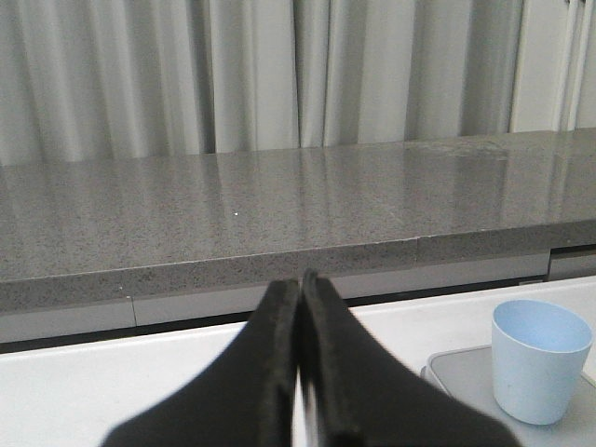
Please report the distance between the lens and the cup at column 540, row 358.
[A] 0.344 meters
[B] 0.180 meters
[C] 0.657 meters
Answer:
[A]
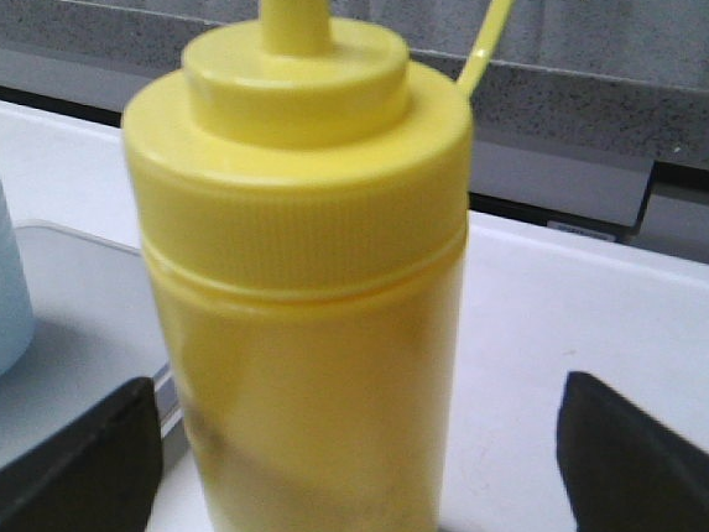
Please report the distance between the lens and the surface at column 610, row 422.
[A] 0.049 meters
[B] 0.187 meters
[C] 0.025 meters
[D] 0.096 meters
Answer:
[D]
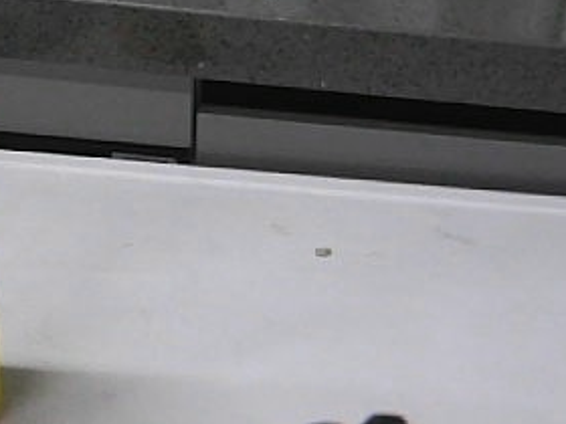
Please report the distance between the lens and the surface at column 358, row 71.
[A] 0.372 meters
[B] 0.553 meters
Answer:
[B]
